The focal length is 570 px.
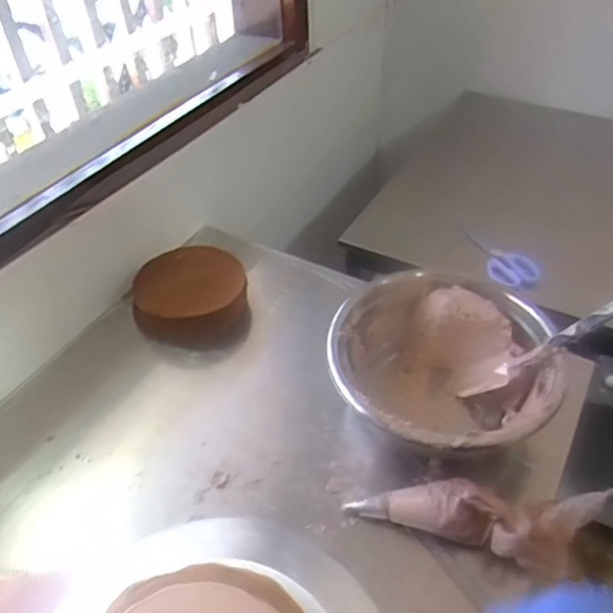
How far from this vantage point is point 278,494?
0.67 meters

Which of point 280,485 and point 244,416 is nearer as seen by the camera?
point 280,485

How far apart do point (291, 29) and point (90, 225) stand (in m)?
0.55

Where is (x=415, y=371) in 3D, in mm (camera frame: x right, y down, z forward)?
(151, 90, 790)

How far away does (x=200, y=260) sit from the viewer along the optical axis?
89.2cm

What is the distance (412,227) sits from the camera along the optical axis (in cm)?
140.0

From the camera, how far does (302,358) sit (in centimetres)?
80.2

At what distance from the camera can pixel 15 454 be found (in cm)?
71.1

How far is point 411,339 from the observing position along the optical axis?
2.585 ft

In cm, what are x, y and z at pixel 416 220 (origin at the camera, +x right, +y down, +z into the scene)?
(26.8, -21.0, 139.1)

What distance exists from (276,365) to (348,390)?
0.18 metres

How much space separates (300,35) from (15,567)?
40.89 inches

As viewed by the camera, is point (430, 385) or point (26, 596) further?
point (430, 385)

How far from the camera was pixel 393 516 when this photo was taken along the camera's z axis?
2.052ft

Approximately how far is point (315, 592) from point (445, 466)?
0.28m

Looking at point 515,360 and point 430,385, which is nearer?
point 515,360

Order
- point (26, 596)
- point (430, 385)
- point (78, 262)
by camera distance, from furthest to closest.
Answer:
point (78, 262) > point (430, 385) > point (26, 596)

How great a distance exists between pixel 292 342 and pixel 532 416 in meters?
0.35

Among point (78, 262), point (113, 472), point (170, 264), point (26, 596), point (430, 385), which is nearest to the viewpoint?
point (26, 596)

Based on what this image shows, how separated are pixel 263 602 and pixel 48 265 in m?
0.77

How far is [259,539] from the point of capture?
49.4cm

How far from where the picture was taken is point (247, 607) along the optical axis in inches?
15.77

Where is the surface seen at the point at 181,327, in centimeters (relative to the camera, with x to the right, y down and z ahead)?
(-17.8, 3.1, 81.6)
